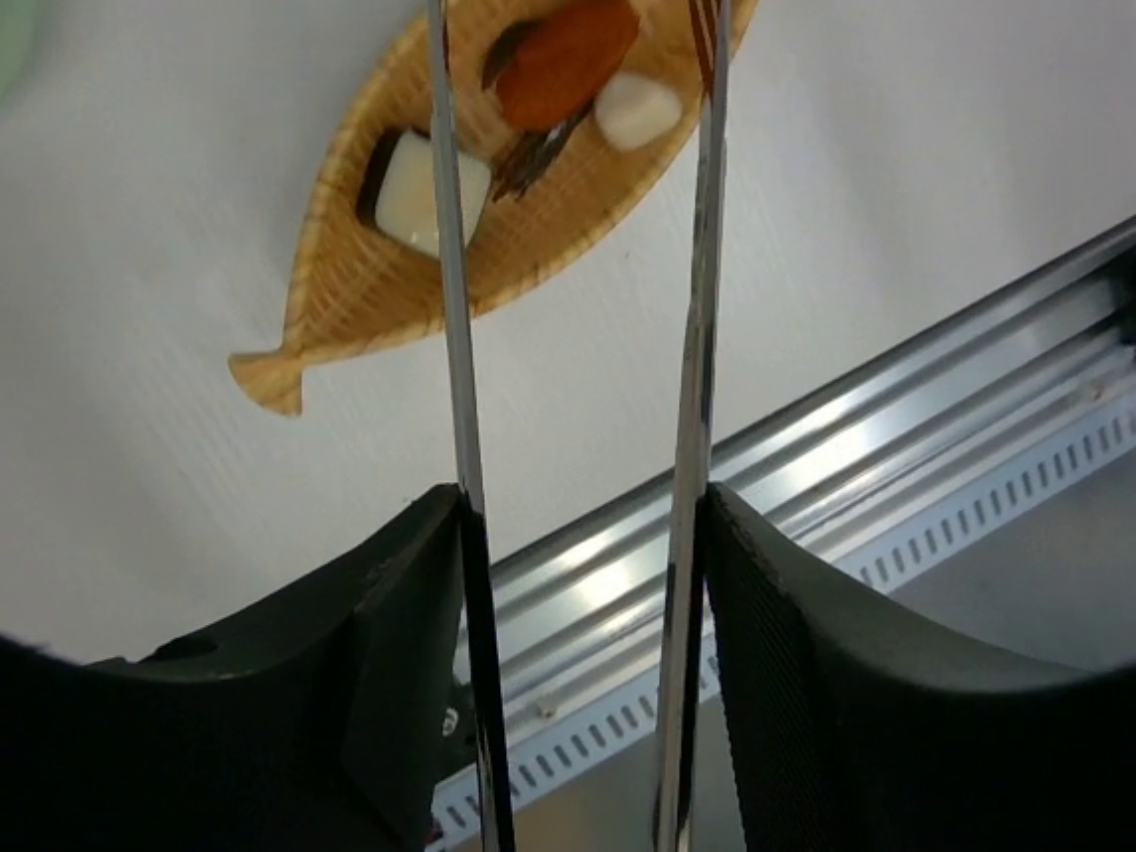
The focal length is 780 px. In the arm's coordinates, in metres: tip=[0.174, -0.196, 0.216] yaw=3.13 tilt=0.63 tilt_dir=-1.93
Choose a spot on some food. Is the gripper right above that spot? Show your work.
Food: pixel (561, 62)
Where the gripper would land: (471, 316)
Error right in the picture ≈ 0.037 m
Error up in the picture ≈ 0.101 m
Picture right, in the arm's axes = (cos(yaw), sin(yaw)) = (cos(3.13), sin(3.13)) = (-1.000, 0.012)
Picture up, in the arm's axes = (-sin(yaw), cos(yaw)) = (-0.012, -1.000)
Move = error right × picture right + error up × picture up = 0.037 × (-1.000, 0.012) + 0.101 × (-0.012, -1.000) = (-0.038, -0.101) m
Target = tip + move = (0.174, -0.196) + (-0.038, -0.101) = (0.136, -0.297) m
Length of the move = √((-0.038)² + (-0.101)²) = 0.108 m
Lined up (within 0.02 m)? 0.108 ≥ 0.02, so no
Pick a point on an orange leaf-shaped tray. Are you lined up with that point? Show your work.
Orange leaf-shaped tray: pixel (326, 322)
Where the gripper would land: (471, 316)
Error right in the picture ≈ -0.058 m
Error up in the picture ≈ 0.006 m
Picture right, in the arm's axes = (cos(yaw), sin(yaw)) = (cos(3.13), sin(3.13)) = (-1.000, 0.012)
Picture up, in the arm's axes = (-sin(yaw), cos(yaw)) = (-0.012, -1.000)
Move = error right × picture right + error up × picture up = -0.058 × (-1.000, 0.012) + 0.006 × (-0.012, -1.000) = (0.058, -0.007) m
Target = tip + move = (0.174, -0.196) + (0.058, -0.007) = (0.232, -0.203) m
Length of the move = √(0.058² + (-0.007)²) = 0.058 m
Lined up (within 0.02 m)? 0.058 ≥ 0.02, so no
